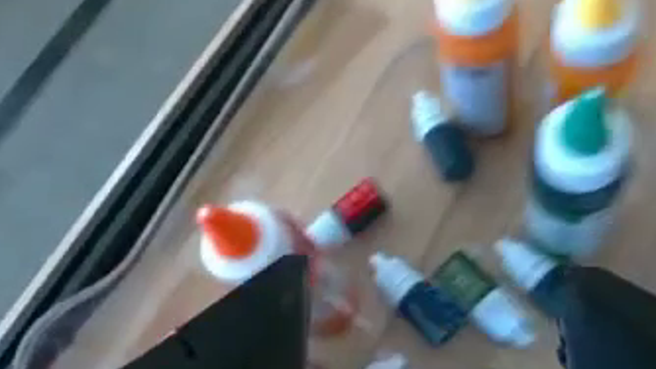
Question: I need to know: is the spot at (401, 193) over 22 centimeters from the camera? Write 1 for yes and 0 for no.
Answer: 1

Question: Which is further off, the spot at (48, 209) or the spot at (195, 275)? Tell me briefly.
Answer: The spot at (48, 209), by depth.

Question: Please give distance of the spot at (401, 193) from the spot at (444, 20). In centimeters, please. Tell me briefly.
Answer: Around 10.0 centimeters, point to point.

Question: How distant is the spot at (230, 332) from the spot at (65, 263)? In centimeters, please. Tell me briefly.
Answer: Best guess: 29.0 centimeters.

